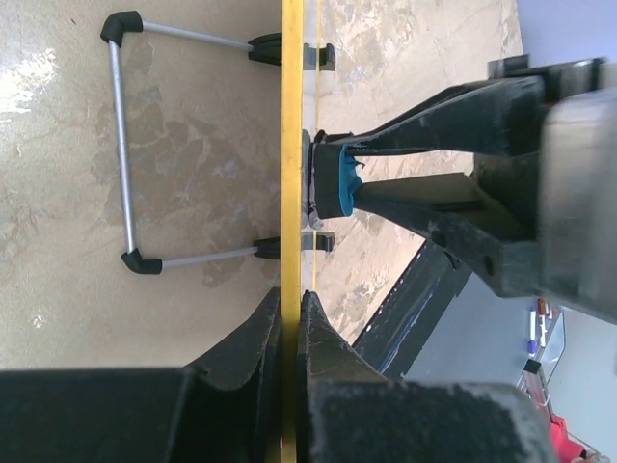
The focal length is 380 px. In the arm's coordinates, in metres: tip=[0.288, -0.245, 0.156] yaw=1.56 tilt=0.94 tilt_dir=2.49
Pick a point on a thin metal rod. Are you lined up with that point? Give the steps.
Thin metal rod: at (148, 26)
Going straight down, the gripper lands at: (165, 247)
Gap right in the picture ≈ -0.009 m
Gap up in the picture ≈ 0.140 m
Picture right, in the arm's axes = (cos(yaw), sin(yaw)) = (cos(1.56), sin(1.56)) = (0.011, 1.000)
Picture up, in the arm's axes = (-sin(yaw), cos(yaw)) = (-1.000, 0.011)
Move = gap right × picture right + gap up × picture up = -0.009 × (0.011, 1.000) + 0.140 × (-1.000, 0.011) = (-0.140, -0.007) m
Target = tip + move = (0.288, -0.245) + (-0.140, -0.007) = (0.148, -0.252) m
Distance to move = √((-0.140)² + (-0.007)²) = 0.140 m
Lined up (within 0.02 m)? 0.140 ≥ 0.02, so no
